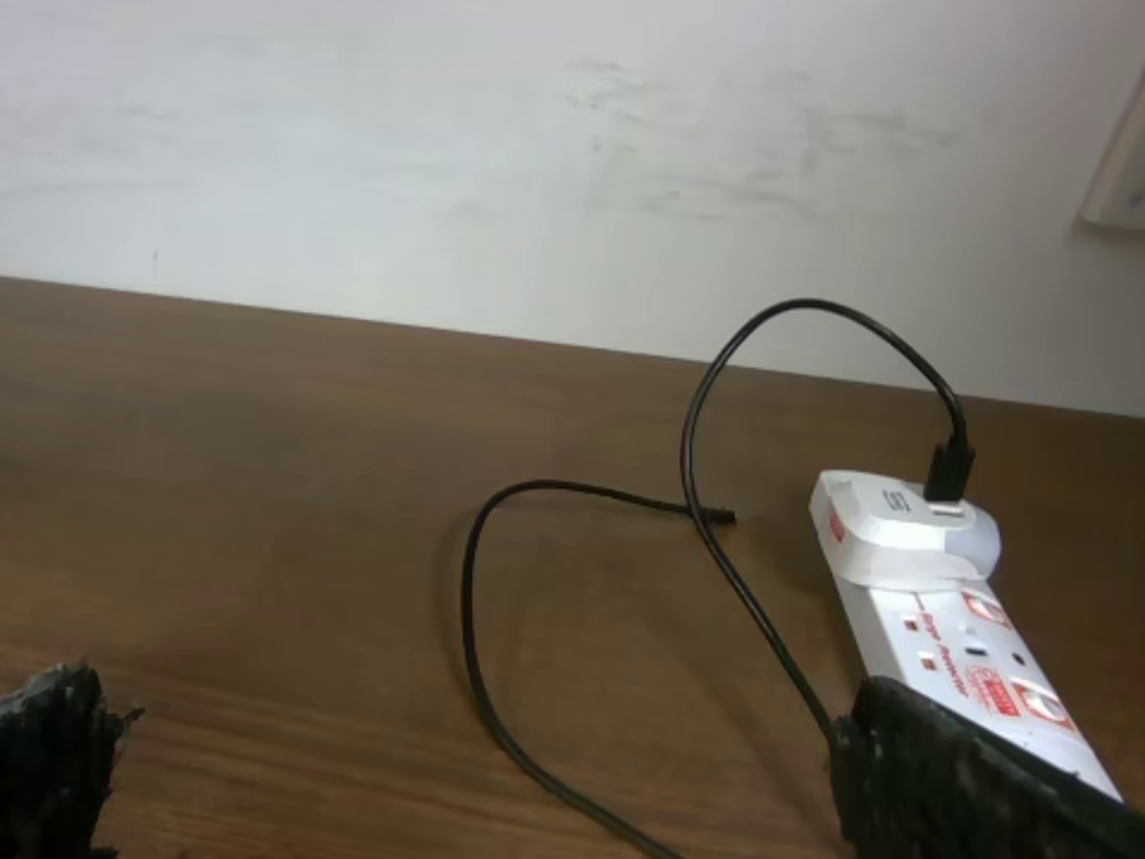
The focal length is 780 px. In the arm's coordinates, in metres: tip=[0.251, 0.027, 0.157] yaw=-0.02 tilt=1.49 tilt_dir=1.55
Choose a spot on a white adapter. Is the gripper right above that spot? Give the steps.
White adapter: pixel (910, 549)
Going straight down, the gripper lands: below the picture
Error right in the picture: about 0.194 m
Error up in the picture: about 0.204 m
Picture right, in the arm's axes = (cos(yaw), sin(yaw)) = (cos(-0.02), sin(-0.02)) = (1.000, -0.020)
Picture up, in the arm's axes = (-sin(yaw), cos(yaw)) = (0.020, 1.000)
Move = error right * picture right + error up * picture up = 0.194 * (1.000, -0.020) + 0.204 * (0.020, 1.000) = (0.198, 0.200) m
Target = tip + move = (0.251, 0.027) + (0.198, 0.200) = (0.449, 0.227) m
Length of the move = sqrt(0.198^2 + 0.200^2) = 0.281 m
Lined up (within 0.02 m)? 0.281 >= 0.02, so no
